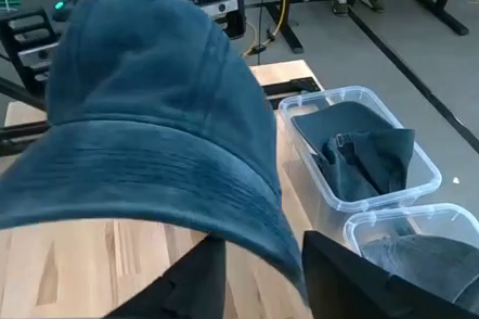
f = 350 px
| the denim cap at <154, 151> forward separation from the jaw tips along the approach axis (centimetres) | 1 |
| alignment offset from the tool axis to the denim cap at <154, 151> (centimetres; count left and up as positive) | [4, 3] |
